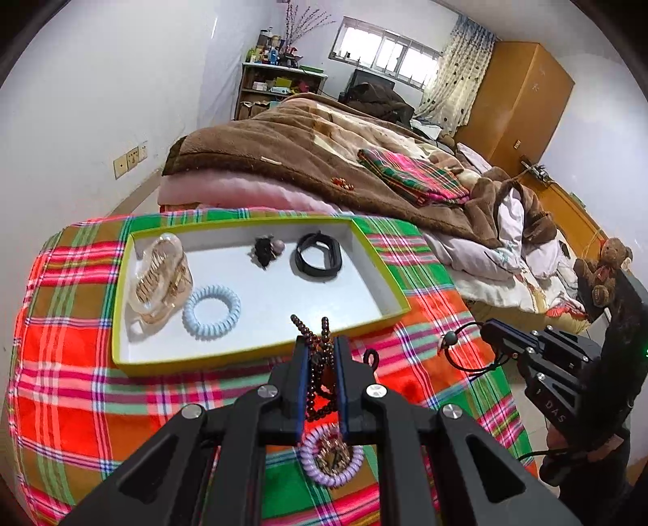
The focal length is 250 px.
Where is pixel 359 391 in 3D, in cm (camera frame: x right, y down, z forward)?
(1.4, 3.9, 7.9)

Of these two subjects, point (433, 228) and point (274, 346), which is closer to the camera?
point (274, 346)

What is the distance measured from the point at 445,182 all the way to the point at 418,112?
71.67 inches

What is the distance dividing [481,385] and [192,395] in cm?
30.9

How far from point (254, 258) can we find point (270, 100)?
2186 mm

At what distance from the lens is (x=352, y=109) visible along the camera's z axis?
1.42 m

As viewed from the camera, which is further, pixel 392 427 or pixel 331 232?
pixel 331 232

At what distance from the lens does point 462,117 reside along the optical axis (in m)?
1.84

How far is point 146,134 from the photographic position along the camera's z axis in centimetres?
83.4

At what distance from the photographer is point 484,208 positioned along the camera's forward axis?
0.71m

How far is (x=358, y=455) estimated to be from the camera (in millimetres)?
160

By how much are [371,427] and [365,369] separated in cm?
2.7

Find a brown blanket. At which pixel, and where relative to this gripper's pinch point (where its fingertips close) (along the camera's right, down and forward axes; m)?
[292, 146], offset (-0.063, -0.332, 0.370)

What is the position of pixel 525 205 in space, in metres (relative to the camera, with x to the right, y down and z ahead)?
(0.920, -0.329, 0.796)

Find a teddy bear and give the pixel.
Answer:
(603, 266)

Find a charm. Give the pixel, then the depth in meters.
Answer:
[265, 251], 0.269 meters

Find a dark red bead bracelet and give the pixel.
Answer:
[318, 376]

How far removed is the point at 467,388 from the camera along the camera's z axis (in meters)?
0.23

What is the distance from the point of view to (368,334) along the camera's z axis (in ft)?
0.82

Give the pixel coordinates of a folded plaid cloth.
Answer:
[412, 173]

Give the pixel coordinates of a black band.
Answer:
(318, 257)

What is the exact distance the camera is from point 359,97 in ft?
5.80

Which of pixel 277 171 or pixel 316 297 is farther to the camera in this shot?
pixel 277 171
